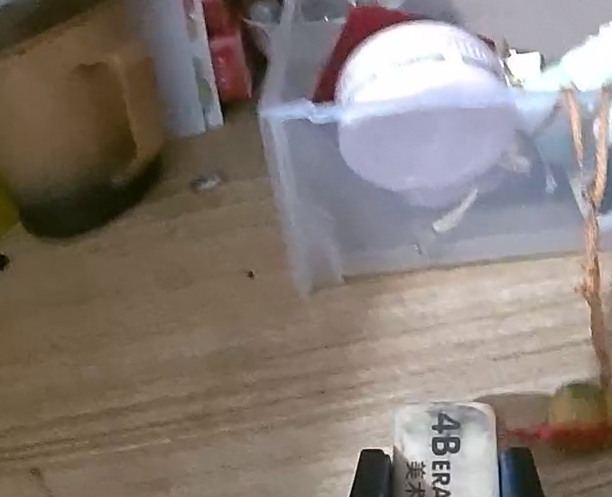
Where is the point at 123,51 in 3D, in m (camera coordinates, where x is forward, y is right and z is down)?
(0.202, -0.075, -0.077)

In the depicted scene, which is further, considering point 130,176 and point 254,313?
point 130,176

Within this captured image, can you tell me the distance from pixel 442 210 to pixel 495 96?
0.046 m

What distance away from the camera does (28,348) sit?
0.214 m

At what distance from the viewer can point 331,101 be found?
0.227 m

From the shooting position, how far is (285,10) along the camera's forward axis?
237mm

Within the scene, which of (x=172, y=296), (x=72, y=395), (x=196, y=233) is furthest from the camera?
(x=196, y=233)

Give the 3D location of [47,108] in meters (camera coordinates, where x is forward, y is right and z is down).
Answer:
(0.218, -0.114, -0.062)

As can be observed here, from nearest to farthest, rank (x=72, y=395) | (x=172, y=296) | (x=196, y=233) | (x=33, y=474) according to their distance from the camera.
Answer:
(x=33, y=474)
(x=72, y=395)
(x=172, y=296)
(x=196, y=233)

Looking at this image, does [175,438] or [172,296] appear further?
[172,296]

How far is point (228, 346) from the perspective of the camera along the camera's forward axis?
0.196 m

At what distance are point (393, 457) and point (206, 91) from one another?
254mm

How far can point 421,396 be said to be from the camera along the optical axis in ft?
0.547

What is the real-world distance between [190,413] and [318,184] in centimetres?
8.5

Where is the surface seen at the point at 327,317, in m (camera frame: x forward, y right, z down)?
(0.199, 0.008, 0.025)

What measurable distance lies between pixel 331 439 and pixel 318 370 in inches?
1.06

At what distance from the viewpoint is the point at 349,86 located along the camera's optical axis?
17.4 centimetres

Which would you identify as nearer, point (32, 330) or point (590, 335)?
point (590, 335)

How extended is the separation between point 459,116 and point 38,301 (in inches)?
7.64

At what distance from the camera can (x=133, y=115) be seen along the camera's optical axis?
21.4 centimetres

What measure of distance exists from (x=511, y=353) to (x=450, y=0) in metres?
0.204

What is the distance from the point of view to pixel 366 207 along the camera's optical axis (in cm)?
18.4

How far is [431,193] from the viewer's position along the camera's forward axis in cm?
18.1
